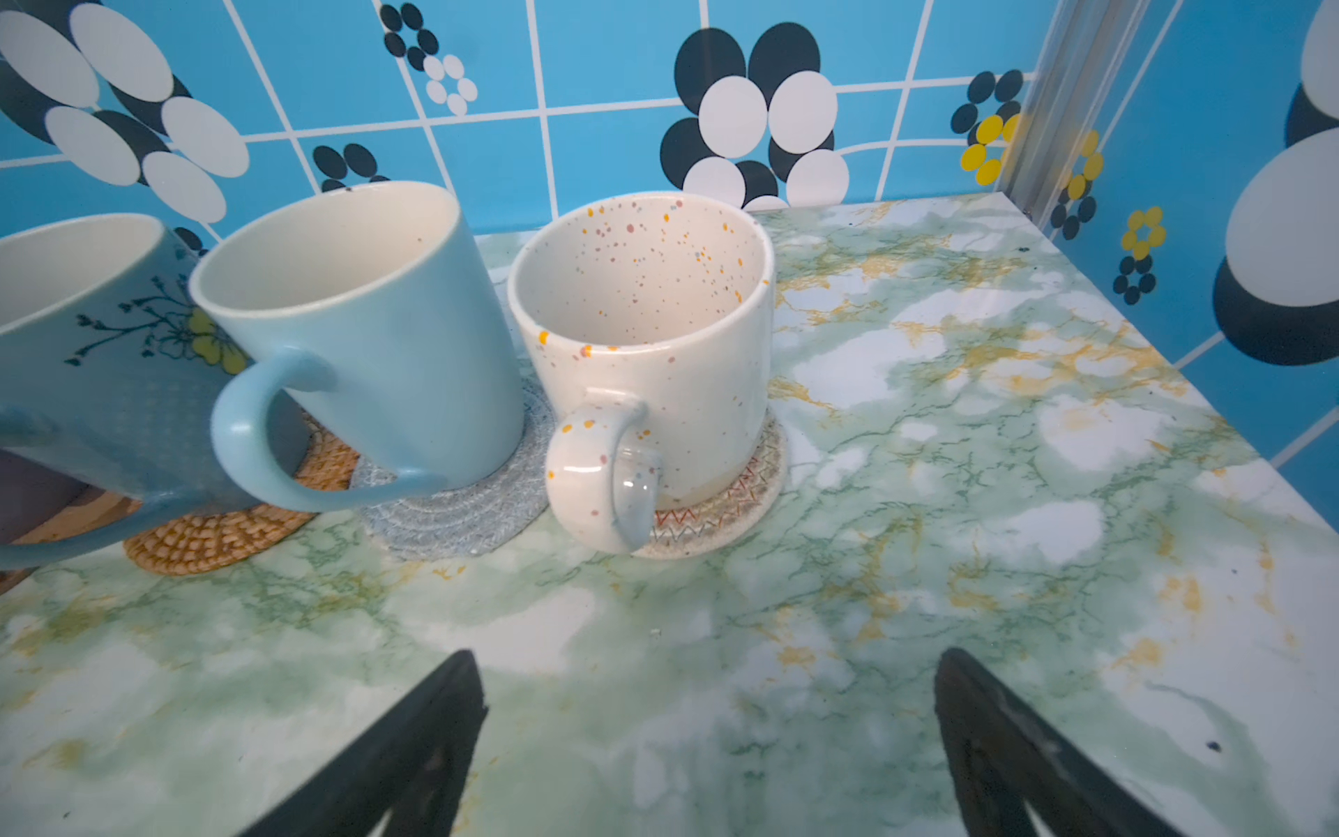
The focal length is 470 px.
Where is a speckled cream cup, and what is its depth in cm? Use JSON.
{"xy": [639, 286], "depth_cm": 20.8}
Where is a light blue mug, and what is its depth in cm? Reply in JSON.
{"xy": [392, 379], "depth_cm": 15.8}
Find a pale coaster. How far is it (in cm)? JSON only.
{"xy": [704, 527], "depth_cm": 19.7}
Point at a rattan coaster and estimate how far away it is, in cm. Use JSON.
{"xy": [192, 545], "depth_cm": 20.8}
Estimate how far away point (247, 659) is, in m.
0.180
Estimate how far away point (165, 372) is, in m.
0.169
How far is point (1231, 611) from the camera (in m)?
0.170
